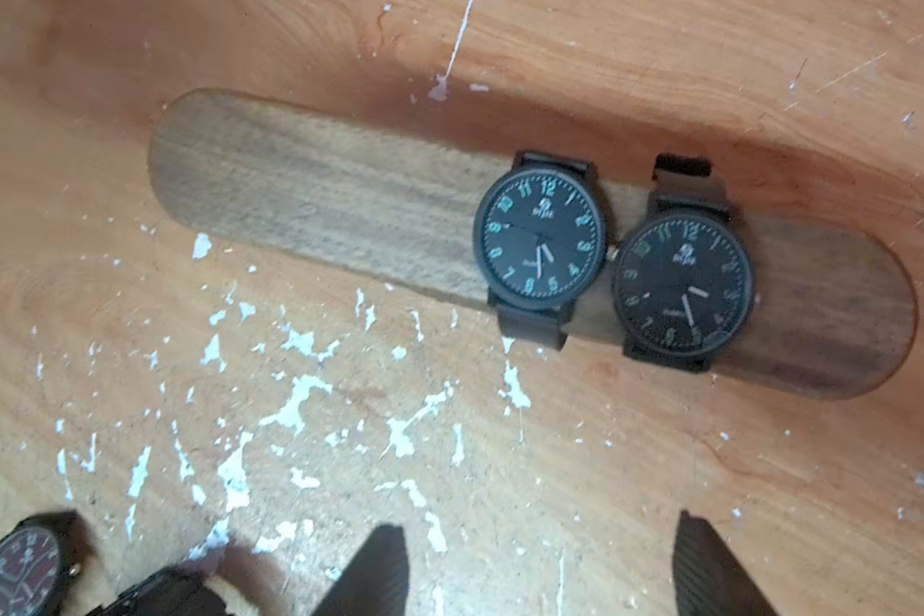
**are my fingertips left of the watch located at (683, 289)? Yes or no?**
yes

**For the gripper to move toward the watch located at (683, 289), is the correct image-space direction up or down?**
up

